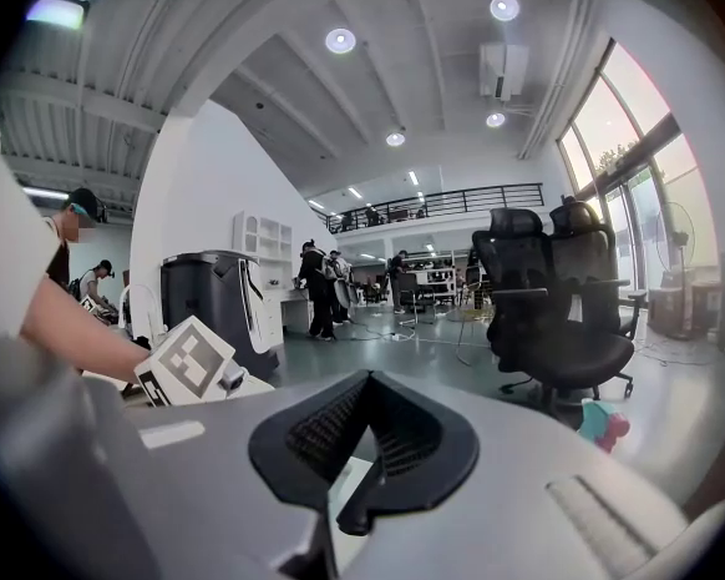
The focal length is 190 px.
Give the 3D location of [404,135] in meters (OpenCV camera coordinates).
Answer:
(1.315, -5.003, 4.919)

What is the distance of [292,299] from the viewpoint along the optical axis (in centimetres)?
290.4

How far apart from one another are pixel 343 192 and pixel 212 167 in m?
5.764

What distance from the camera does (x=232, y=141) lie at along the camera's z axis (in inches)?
81.34

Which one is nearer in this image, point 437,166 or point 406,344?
point 406,344

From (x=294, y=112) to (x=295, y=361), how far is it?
238.99 inches

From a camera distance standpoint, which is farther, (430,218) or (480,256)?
(430,218)

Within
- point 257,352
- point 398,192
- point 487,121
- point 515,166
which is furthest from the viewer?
point 398,192

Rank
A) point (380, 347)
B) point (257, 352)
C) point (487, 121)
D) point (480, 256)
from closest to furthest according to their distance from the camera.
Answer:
point (480, 256)
point (257, 352)
point (380, 347)
point (487, 121)

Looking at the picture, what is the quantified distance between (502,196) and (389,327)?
5061 millimetres

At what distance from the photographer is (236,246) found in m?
2.341

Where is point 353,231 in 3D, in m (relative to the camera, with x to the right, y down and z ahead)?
(-0.321, -1.962, 6.122)

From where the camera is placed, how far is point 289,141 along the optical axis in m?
4.877

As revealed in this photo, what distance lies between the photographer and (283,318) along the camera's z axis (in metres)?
3.245

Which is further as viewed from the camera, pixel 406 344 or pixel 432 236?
pixel 432 236

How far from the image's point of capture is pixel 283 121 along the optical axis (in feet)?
13.316

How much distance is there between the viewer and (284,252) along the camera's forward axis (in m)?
3.085

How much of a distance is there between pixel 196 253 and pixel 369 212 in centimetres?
587.0

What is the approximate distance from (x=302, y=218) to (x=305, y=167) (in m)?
4.153

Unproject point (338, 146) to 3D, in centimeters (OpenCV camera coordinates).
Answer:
(-89.3, -495.5, 551.7)

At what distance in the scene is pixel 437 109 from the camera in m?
3.791

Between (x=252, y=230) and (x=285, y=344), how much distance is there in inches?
67.13

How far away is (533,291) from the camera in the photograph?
1.402 feet
